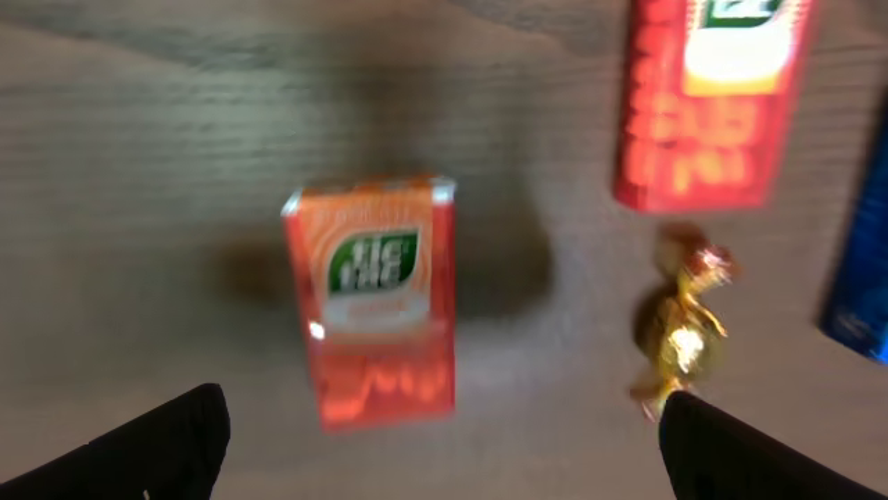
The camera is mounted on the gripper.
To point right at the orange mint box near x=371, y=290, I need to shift 0.02 m left and 0.02 m up.
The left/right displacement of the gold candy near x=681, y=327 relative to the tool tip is 0.07 m right.
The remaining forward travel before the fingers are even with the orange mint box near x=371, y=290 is 0.02 m.
